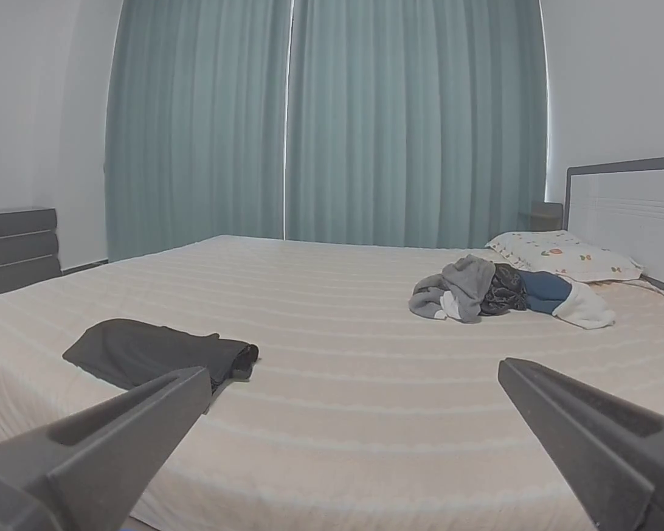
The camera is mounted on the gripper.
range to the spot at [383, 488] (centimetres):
31
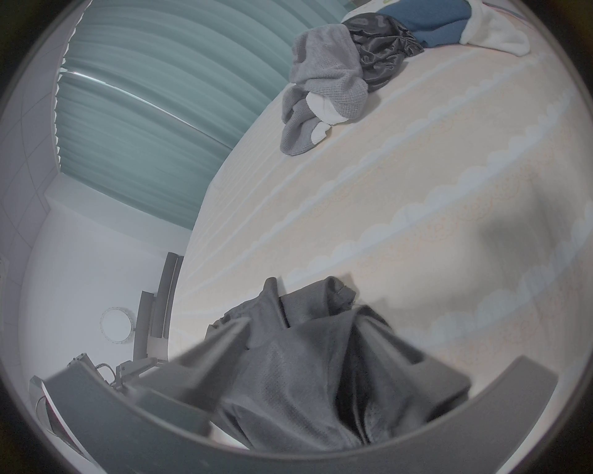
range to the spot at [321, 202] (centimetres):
17
